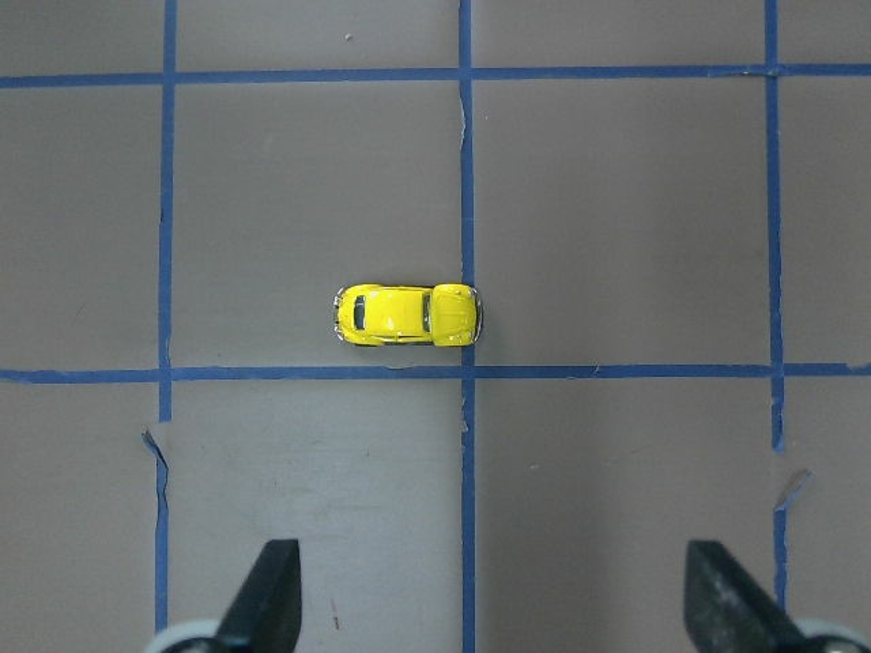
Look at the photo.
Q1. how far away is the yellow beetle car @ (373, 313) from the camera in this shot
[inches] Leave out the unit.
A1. 18.2

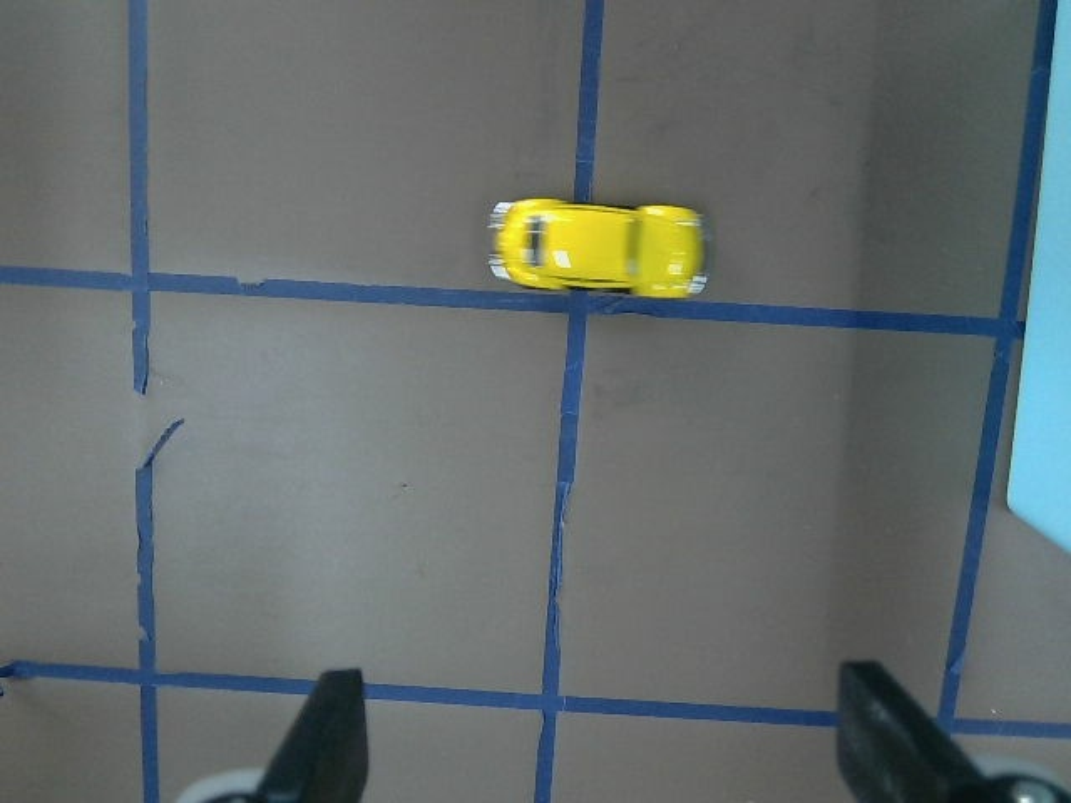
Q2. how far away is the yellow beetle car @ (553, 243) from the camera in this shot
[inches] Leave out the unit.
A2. 15.9

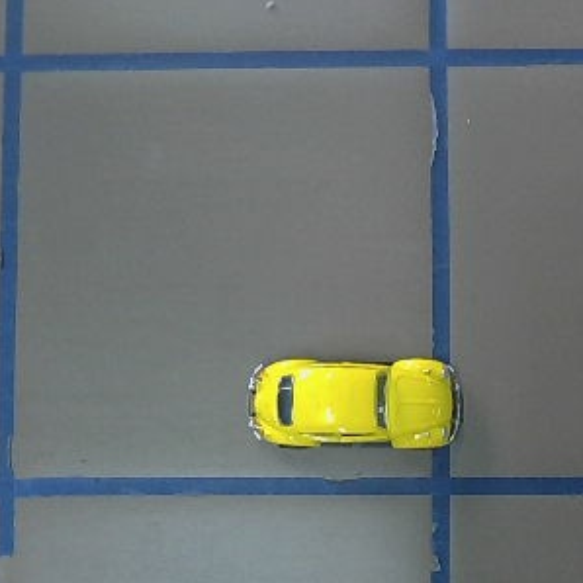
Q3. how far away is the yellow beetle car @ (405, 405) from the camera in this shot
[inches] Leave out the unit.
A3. 18.2

